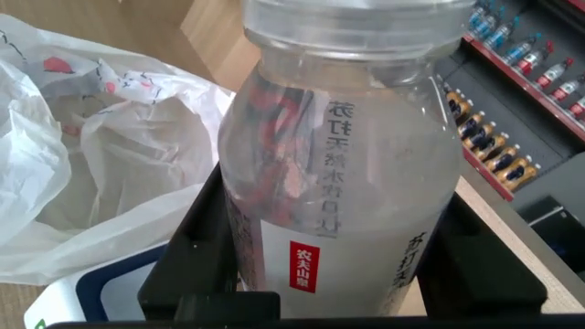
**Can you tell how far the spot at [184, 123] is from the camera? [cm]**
42.0 cm.

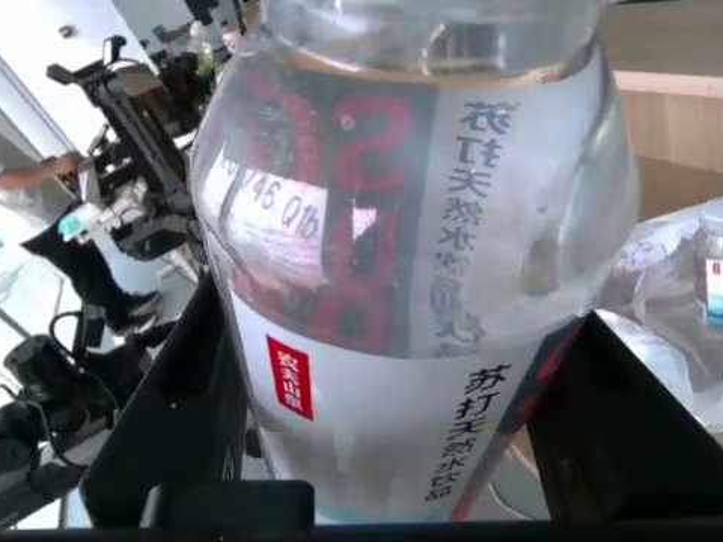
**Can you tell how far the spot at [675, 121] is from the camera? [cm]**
82.5 cm.

